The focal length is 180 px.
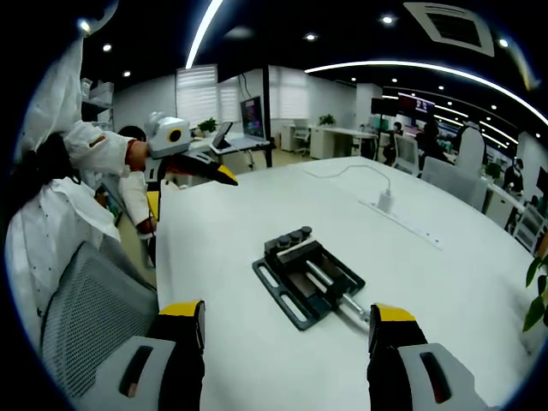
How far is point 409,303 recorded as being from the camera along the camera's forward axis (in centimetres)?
22.4

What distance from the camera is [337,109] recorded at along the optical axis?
5082 mm

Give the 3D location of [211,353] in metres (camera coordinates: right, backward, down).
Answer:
(-0.091, -0.173, 0.172)

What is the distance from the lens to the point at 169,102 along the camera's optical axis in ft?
9.272

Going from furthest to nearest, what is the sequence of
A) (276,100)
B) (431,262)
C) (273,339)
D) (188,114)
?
(276,100), (188,114), (431,262), (273,339)

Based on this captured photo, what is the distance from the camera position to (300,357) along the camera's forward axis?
0.176m

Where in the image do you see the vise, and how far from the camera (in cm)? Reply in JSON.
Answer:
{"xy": [308, 274], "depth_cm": 26.5}

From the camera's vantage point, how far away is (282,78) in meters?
3.921

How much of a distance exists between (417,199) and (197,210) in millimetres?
774

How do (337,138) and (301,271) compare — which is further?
(337,138)

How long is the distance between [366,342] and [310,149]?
433.6cm

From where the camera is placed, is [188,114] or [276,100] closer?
[188,114]

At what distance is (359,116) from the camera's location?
4988 mm

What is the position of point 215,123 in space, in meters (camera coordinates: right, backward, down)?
(-1.159, -2.671, -1.632)

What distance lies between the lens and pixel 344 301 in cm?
21.2

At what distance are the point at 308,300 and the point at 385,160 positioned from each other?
180.64 inches

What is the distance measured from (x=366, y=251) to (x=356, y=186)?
369mm

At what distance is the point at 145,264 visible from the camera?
28.99 inches
